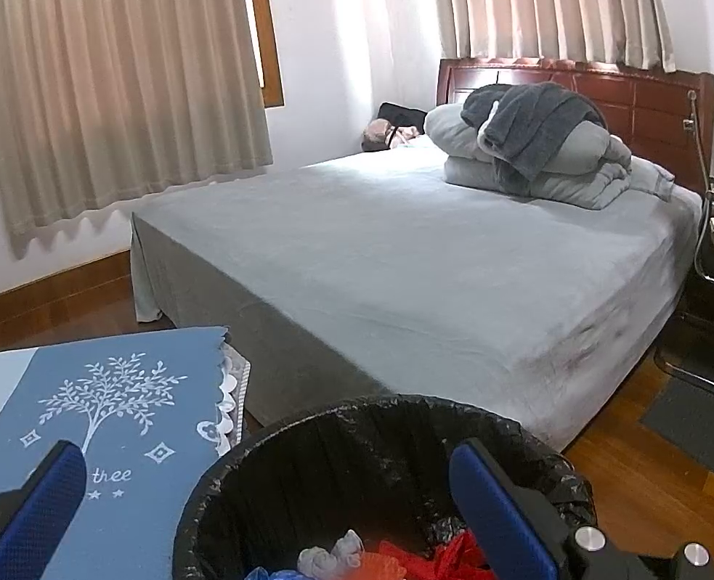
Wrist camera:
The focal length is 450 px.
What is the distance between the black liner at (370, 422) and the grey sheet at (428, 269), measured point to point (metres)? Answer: distance from the black liner at (370, 422) to the grey sheet at (428, 269) is roughly 0.515 meters
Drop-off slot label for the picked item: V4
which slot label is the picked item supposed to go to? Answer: The picked item should go to slot V4.
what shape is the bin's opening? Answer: The bin's opening is round.
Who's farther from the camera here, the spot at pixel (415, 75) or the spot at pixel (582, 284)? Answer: Between the spot at pixel (582, 284) and the spot at pixel (415, 75), the one that lies farther from the camera is the spot at pixel (415, 75).
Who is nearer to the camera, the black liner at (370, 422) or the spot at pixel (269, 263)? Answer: When the black liner at (370, 422) and the spot at pixel (269, 263) are compared by distance to the camera, the closer is the black liner at (370, 422).
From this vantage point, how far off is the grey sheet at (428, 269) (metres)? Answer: Seen from the camera, the grey sheet at (428, 269) lies at a depth of 0.909 meters.
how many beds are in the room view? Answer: one bed
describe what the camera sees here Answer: A bedroom with a grey-covered bed and folded bedding on it, with a black-lined bin and a blue item with a tree print in front, and gripper fingers at the bottom edge.
